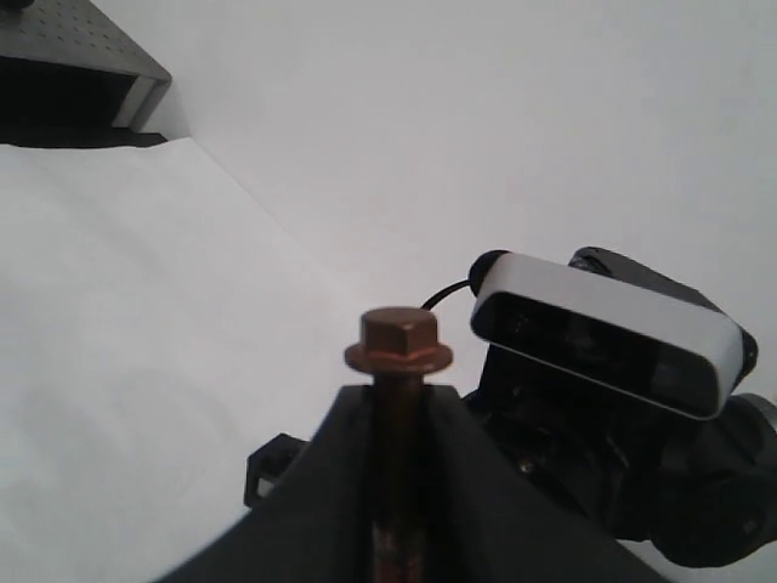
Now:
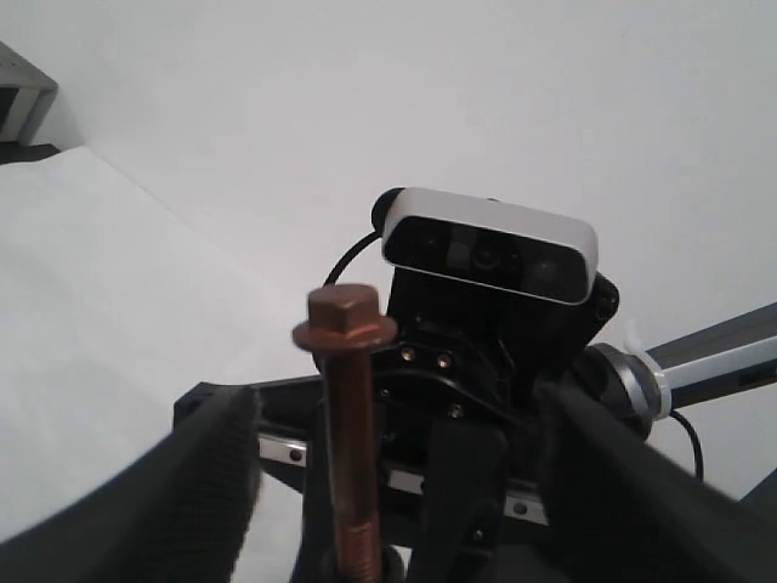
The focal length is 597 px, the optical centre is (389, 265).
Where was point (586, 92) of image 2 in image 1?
[706, 117]
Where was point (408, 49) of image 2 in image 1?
[517, 61]
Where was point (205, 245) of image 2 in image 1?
[292, 243]
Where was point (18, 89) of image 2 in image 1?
[136, 77]
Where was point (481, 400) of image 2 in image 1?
moved
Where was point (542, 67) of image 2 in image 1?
[659, 87]
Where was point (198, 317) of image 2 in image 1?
[282, 312]
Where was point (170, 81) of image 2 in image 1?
[277, 81]
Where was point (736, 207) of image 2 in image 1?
out of view
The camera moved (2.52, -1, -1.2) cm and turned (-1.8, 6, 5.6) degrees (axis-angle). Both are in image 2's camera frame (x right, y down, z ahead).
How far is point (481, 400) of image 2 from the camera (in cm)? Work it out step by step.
Match in image 1: it moved, so can't triangulate
Depth ≈ 18.7 cm
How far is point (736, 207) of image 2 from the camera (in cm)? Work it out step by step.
Match in image 1: out of view, so can't triangulate
Depth ≈ 65.7 cm
